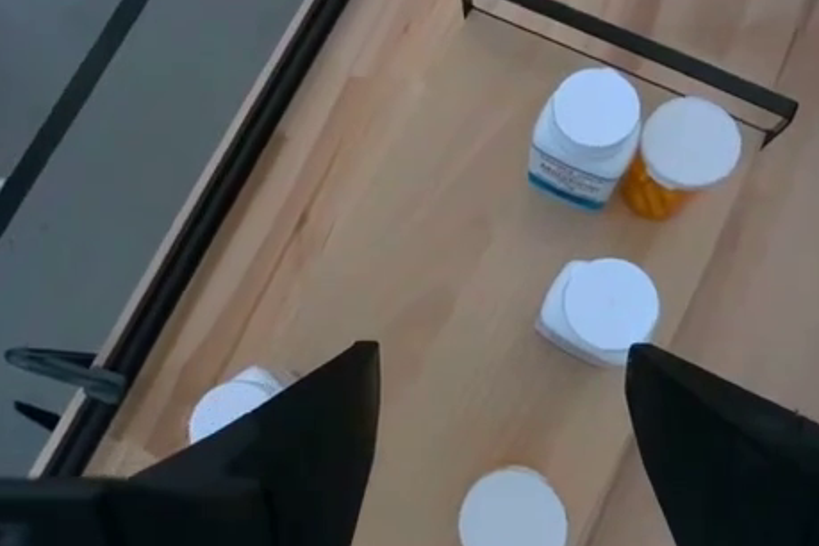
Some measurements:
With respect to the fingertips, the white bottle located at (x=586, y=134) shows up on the right side of the frame.
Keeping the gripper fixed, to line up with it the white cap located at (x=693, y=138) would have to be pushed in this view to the left.
